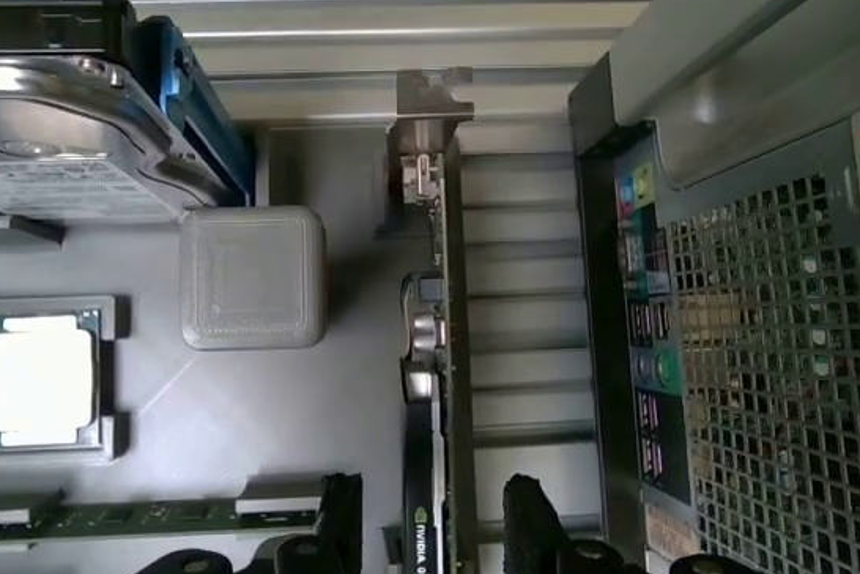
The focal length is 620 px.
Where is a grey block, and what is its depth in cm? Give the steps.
Pixel: (254, 279)
Opposite edges: (180, 278), (325, 278)
Apparent size = 325 - 180 = 145 px
Physical size ≈ 2.9 cm
Depth = focal length * physical size / apparent size = 620 * 2.9 / 145 = 12.4 cm
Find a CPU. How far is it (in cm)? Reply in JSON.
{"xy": [38, 379], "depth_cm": 24.1}
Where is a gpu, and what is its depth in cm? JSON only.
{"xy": [424, 395], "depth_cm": 18.6}
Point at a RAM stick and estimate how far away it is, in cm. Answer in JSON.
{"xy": [103, 518], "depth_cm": 23.5}
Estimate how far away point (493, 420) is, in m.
0.267
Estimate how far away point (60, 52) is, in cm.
11.7
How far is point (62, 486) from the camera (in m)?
0.249
